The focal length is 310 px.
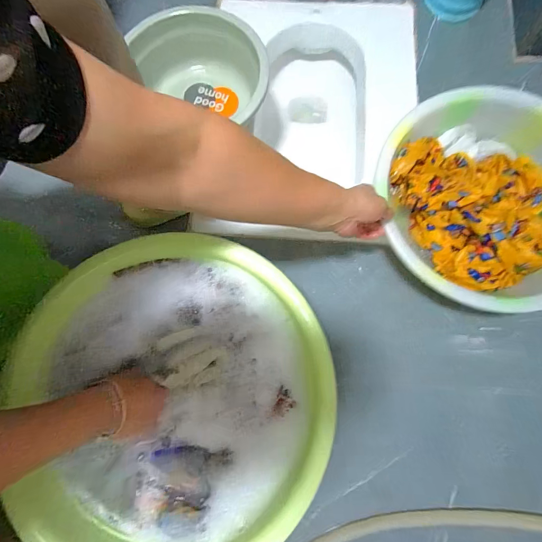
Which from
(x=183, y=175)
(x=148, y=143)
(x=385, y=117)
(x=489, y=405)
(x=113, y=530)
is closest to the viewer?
(x=148, y=143)

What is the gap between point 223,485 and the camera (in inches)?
16.02

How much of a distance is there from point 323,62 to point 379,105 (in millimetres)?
219

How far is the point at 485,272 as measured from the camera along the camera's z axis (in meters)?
0.474

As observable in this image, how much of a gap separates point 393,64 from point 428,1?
156mm

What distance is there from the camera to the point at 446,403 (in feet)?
1.775

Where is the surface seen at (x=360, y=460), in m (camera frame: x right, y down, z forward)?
(0.147, 0.309, 0.524)

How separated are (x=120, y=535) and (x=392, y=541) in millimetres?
426

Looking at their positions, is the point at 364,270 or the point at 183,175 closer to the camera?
the point at 183,175

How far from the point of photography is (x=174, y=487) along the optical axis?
413mm

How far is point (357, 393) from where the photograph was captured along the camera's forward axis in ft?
1.827

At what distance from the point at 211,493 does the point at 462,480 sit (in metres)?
0.397

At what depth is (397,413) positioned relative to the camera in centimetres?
54.5

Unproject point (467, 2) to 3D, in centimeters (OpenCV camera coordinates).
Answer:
(41.4, -56.6, 61.4)

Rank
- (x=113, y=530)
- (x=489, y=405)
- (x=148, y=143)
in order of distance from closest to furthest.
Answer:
(x=148, y=143) < (x=113, y=530) < (x=489, y=405)

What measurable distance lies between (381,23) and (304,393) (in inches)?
32.14

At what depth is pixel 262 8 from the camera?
26.74 inches

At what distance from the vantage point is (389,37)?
2.364ft

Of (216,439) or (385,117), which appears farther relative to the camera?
(385,117)

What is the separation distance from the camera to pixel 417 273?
0.463 meters

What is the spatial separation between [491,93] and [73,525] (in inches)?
33.44

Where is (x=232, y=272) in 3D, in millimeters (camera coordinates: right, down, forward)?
(-52, 1, 430)

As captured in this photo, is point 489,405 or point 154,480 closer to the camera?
point 154,480
